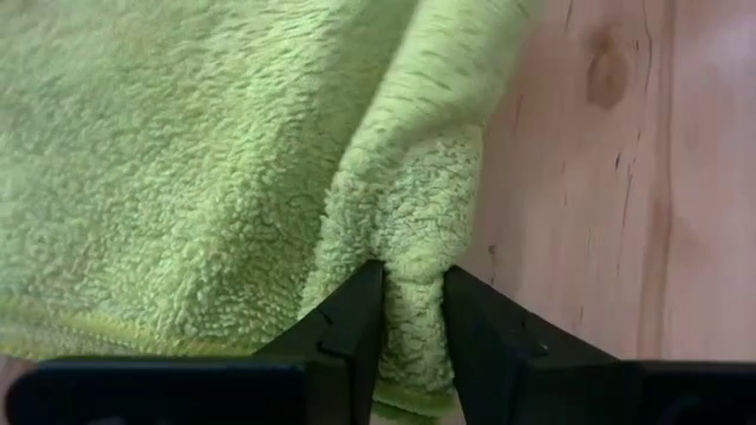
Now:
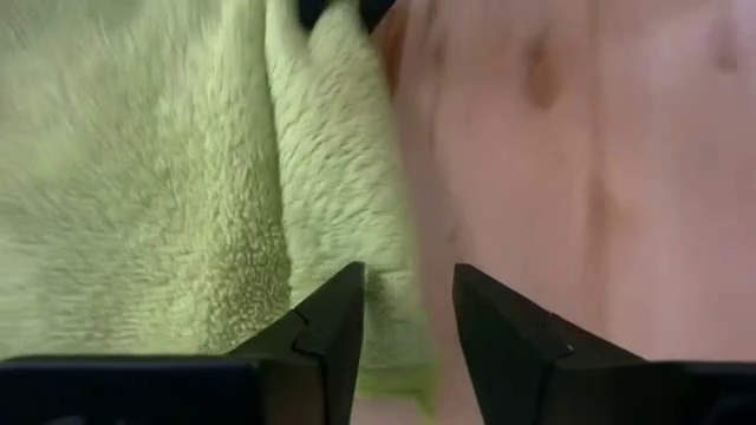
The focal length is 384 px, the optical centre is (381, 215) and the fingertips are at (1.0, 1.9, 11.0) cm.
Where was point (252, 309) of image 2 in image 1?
[243, 291]
